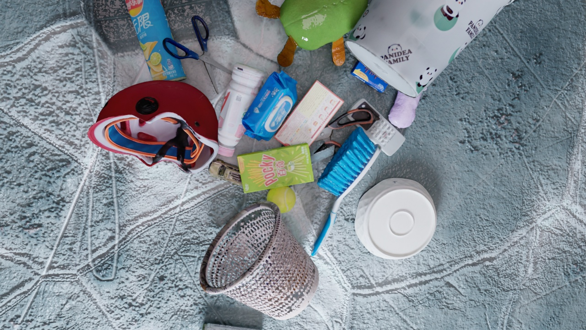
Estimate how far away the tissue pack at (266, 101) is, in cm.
89.1
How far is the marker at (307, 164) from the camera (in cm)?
95.6
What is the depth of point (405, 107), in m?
0.940
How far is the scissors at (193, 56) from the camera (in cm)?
86.8
